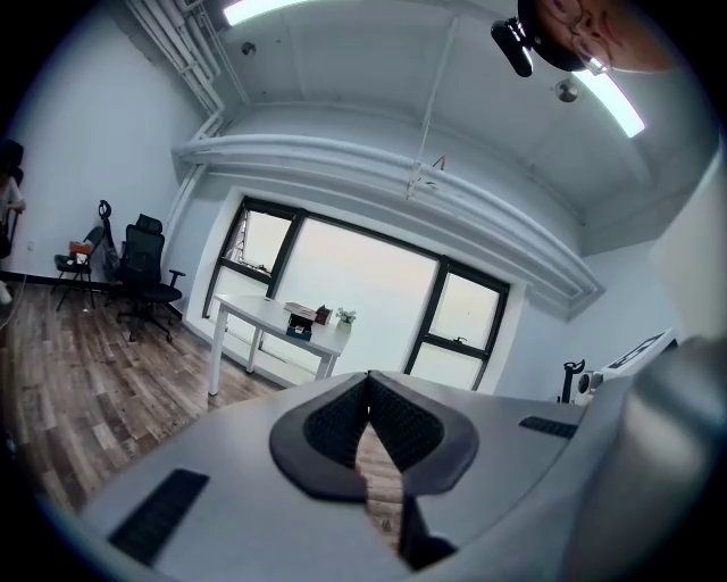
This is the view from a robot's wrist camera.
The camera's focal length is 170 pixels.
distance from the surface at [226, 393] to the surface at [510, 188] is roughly 10.7 ft
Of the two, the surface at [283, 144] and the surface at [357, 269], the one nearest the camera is the surface at [283, 144].
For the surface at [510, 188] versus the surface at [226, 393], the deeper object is the surface at [510, 188].
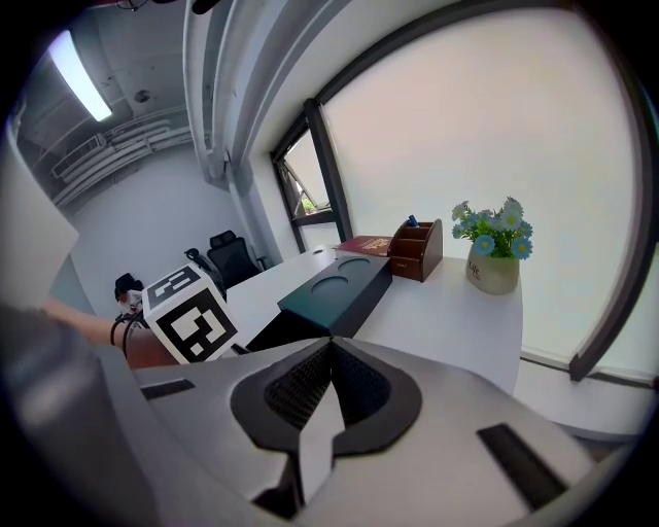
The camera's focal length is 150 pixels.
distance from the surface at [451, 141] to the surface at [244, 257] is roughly 7.3 ft
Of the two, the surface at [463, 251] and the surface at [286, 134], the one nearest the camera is the surface at [463, 251].
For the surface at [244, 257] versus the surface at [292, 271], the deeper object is the surface at [244, 257].
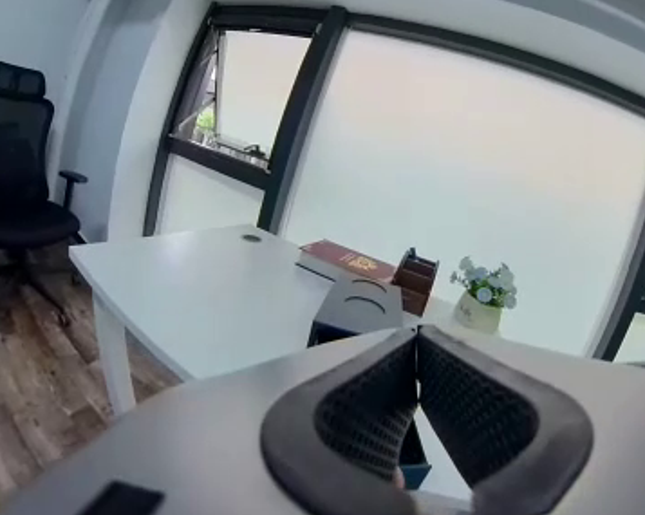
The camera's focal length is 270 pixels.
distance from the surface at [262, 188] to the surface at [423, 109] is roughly 2.7 ft
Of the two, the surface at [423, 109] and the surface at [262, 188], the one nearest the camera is the surface at [423, 109].
